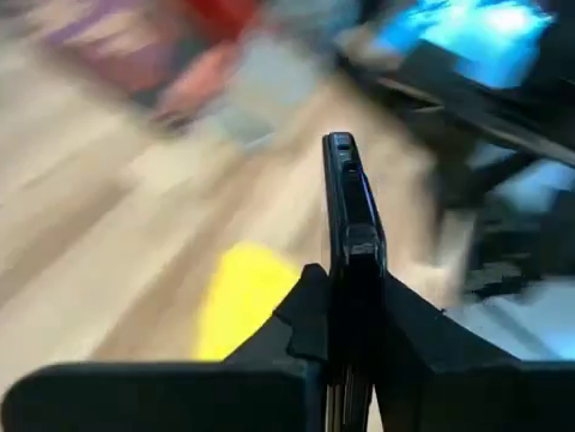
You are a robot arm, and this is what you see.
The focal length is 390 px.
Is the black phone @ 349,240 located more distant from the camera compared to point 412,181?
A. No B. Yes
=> A.
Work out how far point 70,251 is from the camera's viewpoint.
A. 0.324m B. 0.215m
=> A.
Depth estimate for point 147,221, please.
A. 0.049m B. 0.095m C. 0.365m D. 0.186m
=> C.
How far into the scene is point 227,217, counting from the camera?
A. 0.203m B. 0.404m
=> B.
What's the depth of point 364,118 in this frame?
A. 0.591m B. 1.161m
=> A.
